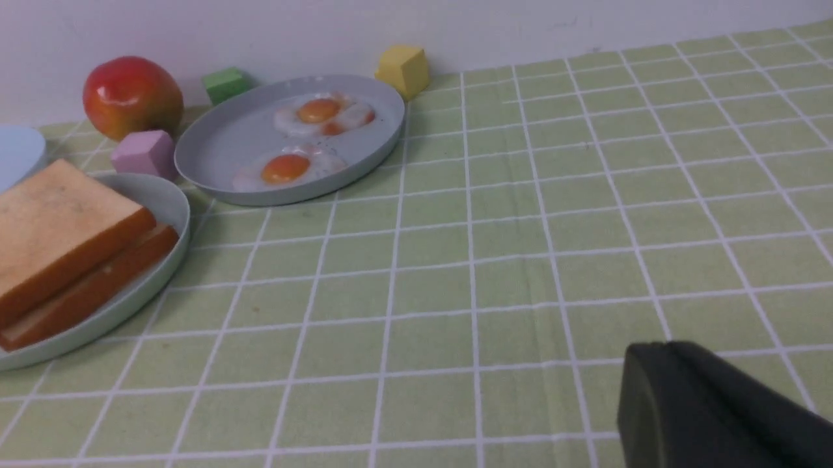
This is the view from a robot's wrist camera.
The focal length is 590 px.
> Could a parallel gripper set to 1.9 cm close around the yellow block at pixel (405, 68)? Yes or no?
No
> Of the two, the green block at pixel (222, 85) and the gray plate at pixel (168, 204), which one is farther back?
The green block is farther.
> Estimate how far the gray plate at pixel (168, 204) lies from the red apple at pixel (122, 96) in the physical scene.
It's about 12 cm.
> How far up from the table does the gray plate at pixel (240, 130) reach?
It's 2 cm tall.
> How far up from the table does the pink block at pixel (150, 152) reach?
It's 3 cm tall.
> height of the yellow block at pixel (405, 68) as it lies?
It stands 3 cm high.
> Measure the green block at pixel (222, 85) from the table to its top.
Its top is 3 cm up.
